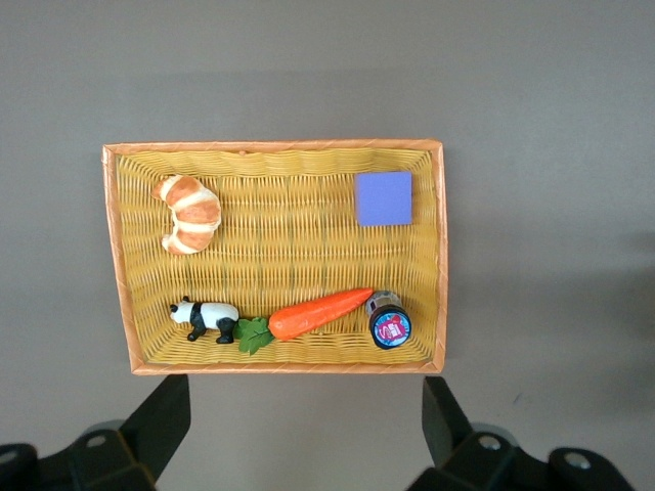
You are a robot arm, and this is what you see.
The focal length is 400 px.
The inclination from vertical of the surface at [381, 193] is 89°.
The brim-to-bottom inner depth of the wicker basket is 6.6 centimetres.
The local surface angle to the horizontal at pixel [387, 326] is 1°.
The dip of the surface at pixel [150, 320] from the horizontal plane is 62°.
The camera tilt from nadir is 8°.
